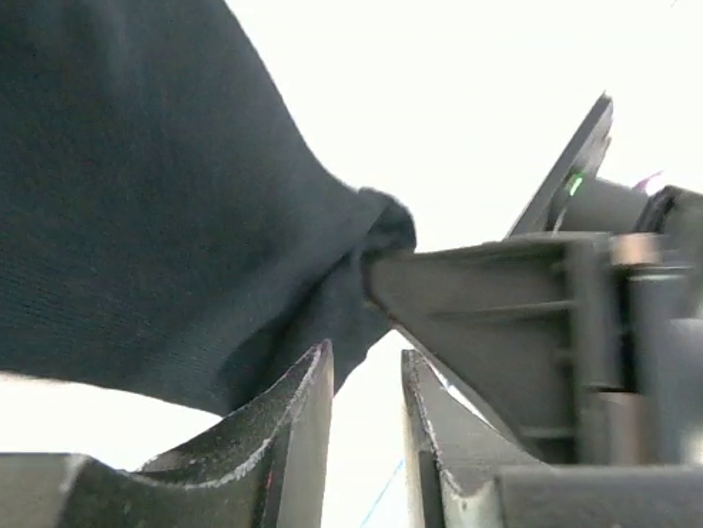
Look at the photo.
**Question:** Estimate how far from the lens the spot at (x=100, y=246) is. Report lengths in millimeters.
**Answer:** Around 127 millimeters

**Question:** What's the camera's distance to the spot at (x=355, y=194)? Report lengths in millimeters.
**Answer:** Around 191 millimeters

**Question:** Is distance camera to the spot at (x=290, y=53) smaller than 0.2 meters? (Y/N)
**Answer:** Y

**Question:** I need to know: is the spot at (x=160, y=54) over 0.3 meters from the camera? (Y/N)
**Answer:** N

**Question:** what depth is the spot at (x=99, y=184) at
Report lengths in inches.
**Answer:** Around 4.8 inches

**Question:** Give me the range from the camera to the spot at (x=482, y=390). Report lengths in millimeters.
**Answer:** Around 171 millimeters

